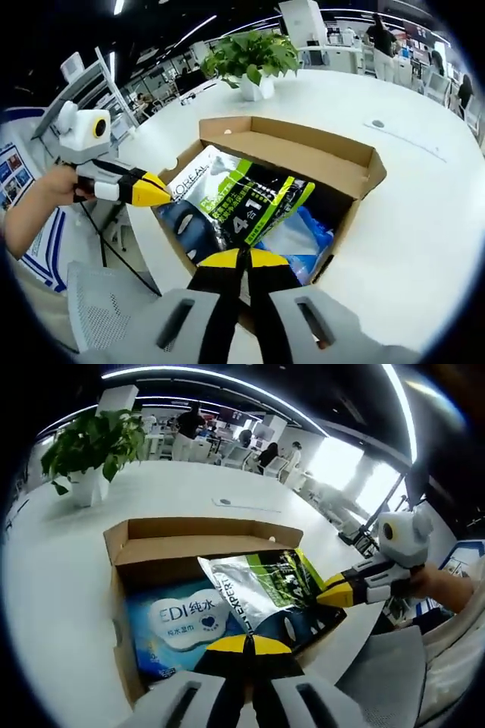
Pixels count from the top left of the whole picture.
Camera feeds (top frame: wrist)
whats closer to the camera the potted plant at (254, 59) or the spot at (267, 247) Checking the potted plant at (254, 59) against the spot at (267, 247), the one with less depth is the spot at (267, 247).
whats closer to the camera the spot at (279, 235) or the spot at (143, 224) Checking the spot at (279, 235) against the spot at (143, 224), the one with less depth is the spot at (279, 235).
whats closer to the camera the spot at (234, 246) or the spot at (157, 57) Checking the spot at (234, 246) against the spot at (157, 57), the one with less depth is the spot at (234, 246).
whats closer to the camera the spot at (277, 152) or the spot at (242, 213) Checking the spot at (277, 152) against the spot at (242, 213), the one with less depth is the spot at (242, 213).
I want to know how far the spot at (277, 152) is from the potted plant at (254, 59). As the crow flies, the spot at (277, 152) to the potted plant at (254, 59) is 0.412 meters.
